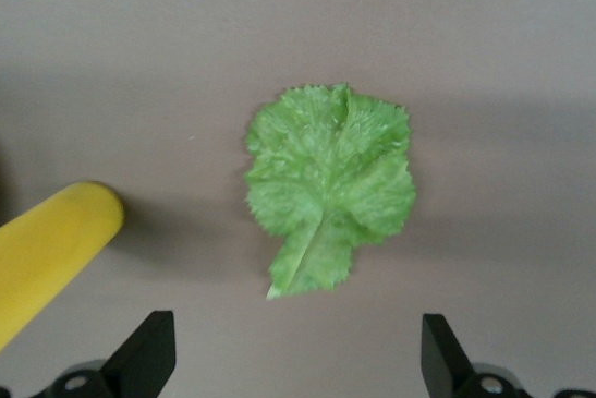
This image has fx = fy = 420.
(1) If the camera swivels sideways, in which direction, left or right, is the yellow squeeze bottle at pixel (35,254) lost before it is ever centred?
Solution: Right
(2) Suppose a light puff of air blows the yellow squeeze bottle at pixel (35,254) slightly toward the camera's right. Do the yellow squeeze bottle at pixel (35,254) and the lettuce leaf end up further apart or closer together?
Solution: Closer together
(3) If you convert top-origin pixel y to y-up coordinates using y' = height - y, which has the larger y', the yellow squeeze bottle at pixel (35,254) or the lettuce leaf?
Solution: The lettuce leaf
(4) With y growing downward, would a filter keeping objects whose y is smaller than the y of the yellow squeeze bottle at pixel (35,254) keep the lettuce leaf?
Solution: Yes
